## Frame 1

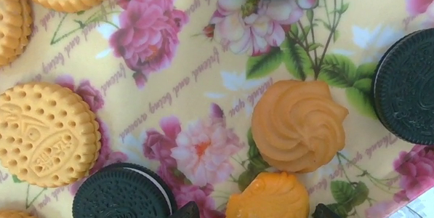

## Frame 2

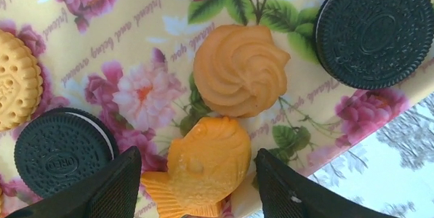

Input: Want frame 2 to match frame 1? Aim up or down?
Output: up
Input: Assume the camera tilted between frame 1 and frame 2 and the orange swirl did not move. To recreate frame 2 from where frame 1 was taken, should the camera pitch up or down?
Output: down
